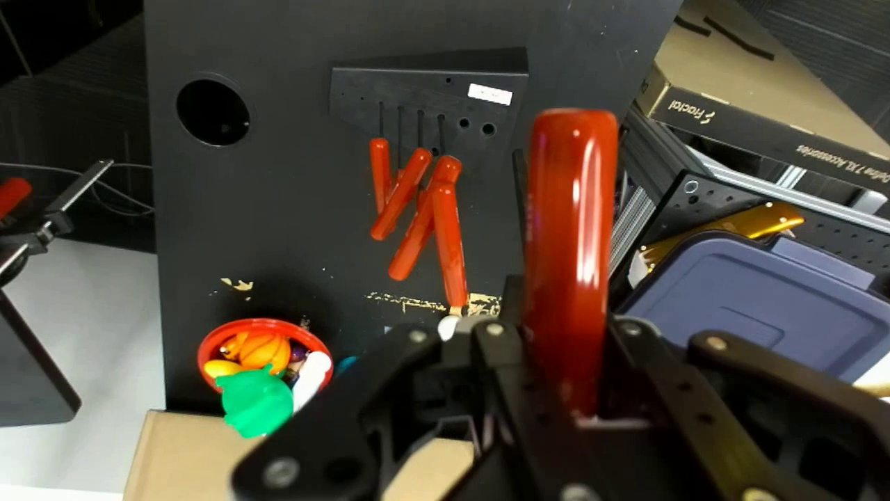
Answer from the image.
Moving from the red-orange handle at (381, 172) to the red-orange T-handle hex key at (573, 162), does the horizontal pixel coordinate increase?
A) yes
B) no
A) yes
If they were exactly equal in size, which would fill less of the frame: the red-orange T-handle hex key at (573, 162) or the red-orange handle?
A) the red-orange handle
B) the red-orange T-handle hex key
A) the red-orange handle
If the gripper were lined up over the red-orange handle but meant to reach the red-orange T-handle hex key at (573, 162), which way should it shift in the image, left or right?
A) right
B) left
A) right
